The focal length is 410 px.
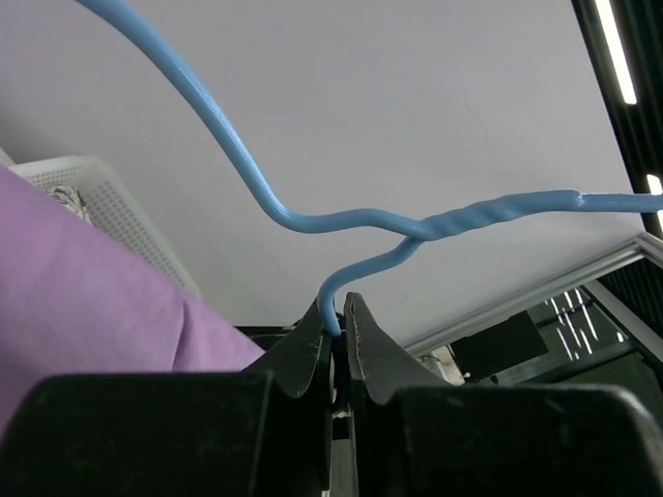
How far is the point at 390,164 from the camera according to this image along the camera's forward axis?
738 millimetres

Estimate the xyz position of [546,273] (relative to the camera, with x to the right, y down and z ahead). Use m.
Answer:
(0.444, 0.052, 0.852)

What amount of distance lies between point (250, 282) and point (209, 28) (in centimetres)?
47.7

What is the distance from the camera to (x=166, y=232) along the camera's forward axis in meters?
0.81

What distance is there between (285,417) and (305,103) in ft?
2.31

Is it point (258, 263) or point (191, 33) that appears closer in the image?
point (191, 33)

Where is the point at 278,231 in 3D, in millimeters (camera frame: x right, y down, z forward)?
(-116, -35, 805)

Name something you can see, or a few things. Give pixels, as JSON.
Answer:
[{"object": "hanger", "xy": [414, 224]}]

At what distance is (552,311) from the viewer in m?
5.02

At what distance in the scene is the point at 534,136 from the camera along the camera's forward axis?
28.00 inches

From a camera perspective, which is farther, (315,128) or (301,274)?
(301,274)

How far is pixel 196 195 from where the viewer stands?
0.78 m

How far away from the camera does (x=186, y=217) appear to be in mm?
799

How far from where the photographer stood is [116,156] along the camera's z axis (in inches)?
29.53

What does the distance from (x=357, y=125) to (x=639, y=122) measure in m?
2.71

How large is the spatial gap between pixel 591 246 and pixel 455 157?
1.171ft

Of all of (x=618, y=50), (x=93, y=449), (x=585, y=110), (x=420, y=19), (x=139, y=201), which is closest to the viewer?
(x=93, y=449)

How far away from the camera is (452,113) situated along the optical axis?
69.6 cm
